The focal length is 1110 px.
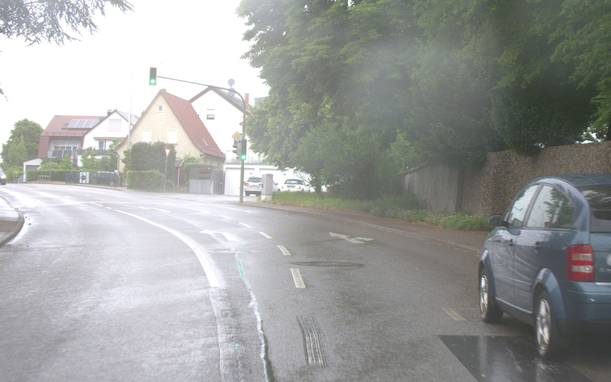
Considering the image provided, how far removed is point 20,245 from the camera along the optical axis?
2222cm

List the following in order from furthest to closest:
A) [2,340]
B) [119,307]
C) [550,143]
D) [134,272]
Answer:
1. [550,143]
2. [134,272]
3. [119,307]
4. [2,340]

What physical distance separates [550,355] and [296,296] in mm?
5298

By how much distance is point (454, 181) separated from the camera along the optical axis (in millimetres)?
39509

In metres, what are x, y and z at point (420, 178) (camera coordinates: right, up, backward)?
(5.37, 0.58, -51.48)

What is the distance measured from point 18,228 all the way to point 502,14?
12.7 metres

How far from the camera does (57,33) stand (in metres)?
28.9

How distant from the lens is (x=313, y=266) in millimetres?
18220

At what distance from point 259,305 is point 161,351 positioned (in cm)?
352

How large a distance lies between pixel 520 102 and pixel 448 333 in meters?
17.1

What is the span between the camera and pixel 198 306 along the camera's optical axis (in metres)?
12.6

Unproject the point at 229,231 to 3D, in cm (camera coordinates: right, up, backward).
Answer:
(-196, -102, -2849)

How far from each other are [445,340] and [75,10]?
21.6m

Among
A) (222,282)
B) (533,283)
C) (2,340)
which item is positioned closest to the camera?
(533,283)

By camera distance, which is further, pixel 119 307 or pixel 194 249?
pixel 194 249

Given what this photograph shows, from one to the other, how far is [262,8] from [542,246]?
33.2 meters

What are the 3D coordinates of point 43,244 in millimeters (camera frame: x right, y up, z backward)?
(-5352, -1088, -22612)

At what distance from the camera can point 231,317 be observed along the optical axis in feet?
38.7

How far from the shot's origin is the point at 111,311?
12195mm

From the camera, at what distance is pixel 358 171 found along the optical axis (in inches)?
2001

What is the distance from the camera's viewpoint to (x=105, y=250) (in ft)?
69.0

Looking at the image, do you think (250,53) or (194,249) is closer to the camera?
(194,249)
